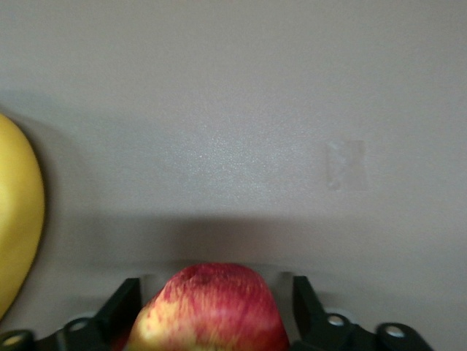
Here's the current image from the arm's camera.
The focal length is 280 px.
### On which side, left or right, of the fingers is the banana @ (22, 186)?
I'd say left.

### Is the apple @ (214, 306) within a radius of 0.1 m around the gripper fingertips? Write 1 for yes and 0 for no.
1

